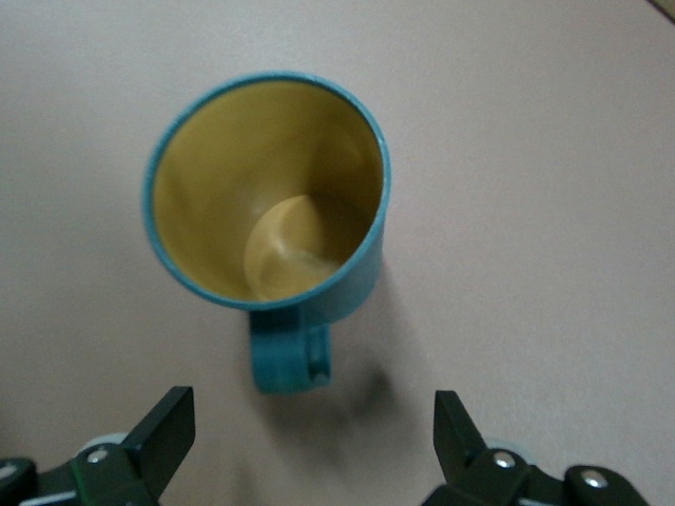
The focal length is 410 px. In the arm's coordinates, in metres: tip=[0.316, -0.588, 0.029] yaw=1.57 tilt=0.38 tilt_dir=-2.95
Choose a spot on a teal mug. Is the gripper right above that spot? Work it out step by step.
Teal mug: at (266, 187)
Spot straight below the gripper: (326, 405)
Offset right in the image ~ -0.025 m
Offset up in the image ~ 0.106 m
Image right, in the arm's axes = (cos(yaw), sin(yaw)) = (cos(1.57), sin(1.57)) = (0.001, 1.000)
Image up, in the arm's axes = (-sin(yaw), cos(yaw)) = (-1.000, 0.001)
Move = offset right * image right + offset up * image up = -0.025 * (0.001, 1.000) + 0.106 * (-1.000, 0.001) = (-0.106, -0.025) m
Target = tip + move = (0.316, -0.588) + (-0.106, -0.025) = (0.210, -0.613) m
Distance to move = sqrt((-0.106)**2 + (-0.025)**2) = 0.109 m
Lined up (within 0.02 m)? 0.109 >= 0.02, so no
